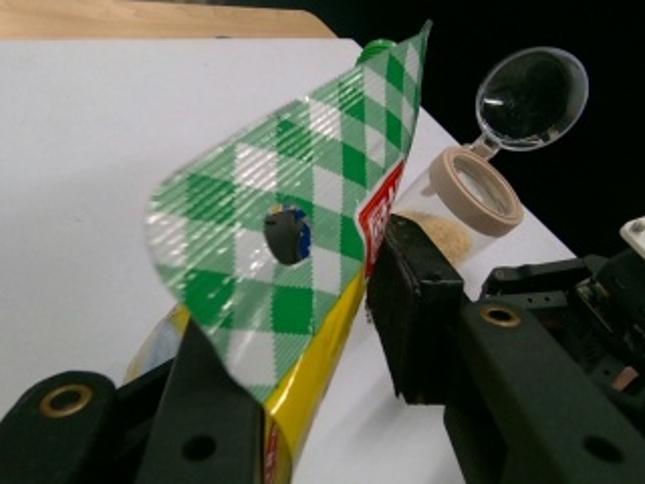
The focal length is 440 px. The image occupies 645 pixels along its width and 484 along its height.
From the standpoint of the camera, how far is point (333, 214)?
2.91 inches

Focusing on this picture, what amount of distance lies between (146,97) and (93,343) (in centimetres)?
21.2

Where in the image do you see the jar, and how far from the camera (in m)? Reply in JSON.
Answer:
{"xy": [472, 198], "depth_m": 0.318}

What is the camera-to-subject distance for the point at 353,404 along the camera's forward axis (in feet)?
0.896

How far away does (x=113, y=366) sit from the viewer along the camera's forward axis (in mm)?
207

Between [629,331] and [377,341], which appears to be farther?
[377,341]

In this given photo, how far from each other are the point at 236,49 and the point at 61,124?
233 mm

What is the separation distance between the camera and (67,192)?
0.817 ft

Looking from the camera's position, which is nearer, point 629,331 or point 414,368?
point 414,368

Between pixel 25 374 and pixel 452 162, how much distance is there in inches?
11.84

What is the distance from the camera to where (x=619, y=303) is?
0.818 feet

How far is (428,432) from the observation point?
292 mm

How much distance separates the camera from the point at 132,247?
0.825 ft

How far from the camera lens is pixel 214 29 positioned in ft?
1.659

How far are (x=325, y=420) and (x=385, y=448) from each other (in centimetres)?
4.3

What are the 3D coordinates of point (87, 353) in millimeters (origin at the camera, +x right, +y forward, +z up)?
(-114, 203, -55)

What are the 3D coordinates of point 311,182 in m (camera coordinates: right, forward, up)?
(-0.002, 0.070, 0.010)

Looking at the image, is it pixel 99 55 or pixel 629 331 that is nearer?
pixel 629 331
